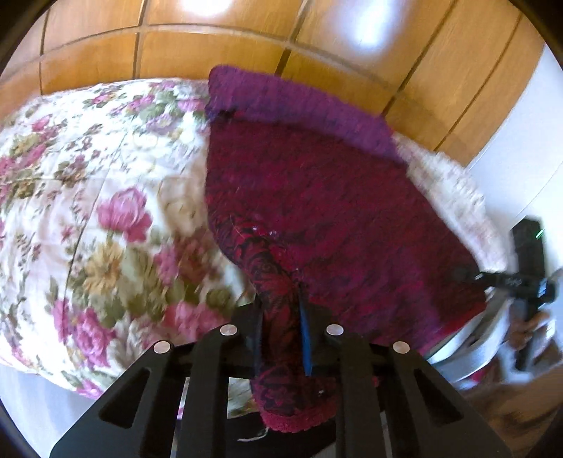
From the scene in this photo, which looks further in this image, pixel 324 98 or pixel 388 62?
pixel 388 62

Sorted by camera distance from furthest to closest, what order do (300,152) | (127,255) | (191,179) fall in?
(300,152) → (191,179) → (127,255)

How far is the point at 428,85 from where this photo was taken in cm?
48.4

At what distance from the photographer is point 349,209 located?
0.220 meters

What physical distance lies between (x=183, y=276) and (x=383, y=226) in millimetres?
204

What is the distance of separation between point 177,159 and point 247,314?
0.732 feet

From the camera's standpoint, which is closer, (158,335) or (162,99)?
(158,335)

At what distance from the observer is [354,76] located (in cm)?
47.9

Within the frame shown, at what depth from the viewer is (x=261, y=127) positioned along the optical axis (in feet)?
0.935

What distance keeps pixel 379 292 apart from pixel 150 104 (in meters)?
0.425

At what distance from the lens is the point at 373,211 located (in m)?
0.231

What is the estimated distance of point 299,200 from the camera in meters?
0.209

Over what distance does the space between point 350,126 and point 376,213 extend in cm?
17.4

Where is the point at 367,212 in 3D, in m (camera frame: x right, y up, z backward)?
(0.095, 0.025, -0.227)

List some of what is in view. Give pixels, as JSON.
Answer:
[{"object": "floral-print bedspread", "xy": [88, 183]}]

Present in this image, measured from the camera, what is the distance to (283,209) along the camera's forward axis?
0.642 ft

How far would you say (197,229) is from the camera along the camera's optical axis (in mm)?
186

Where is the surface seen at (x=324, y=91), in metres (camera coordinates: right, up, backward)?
(0.126, 0.416, -0.516)
